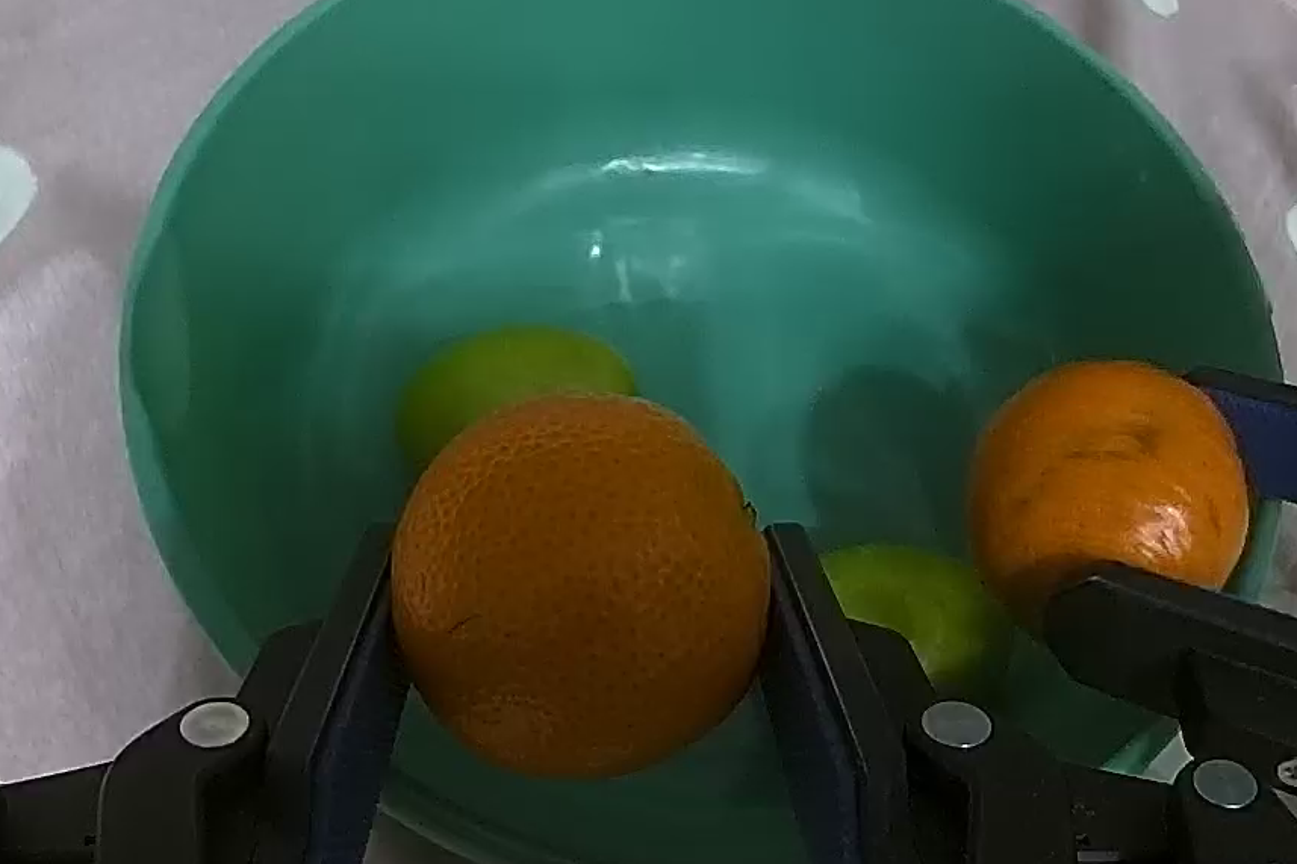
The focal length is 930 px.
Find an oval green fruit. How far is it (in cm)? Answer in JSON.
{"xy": [518, 360], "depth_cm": 18.3}
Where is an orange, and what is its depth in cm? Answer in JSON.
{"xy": [577, 572], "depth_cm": 8.9}
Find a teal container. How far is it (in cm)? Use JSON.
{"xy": [778, 156], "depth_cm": 24.4}
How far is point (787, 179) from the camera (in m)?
0.245
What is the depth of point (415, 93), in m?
0.206
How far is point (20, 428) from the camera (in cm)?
18.3
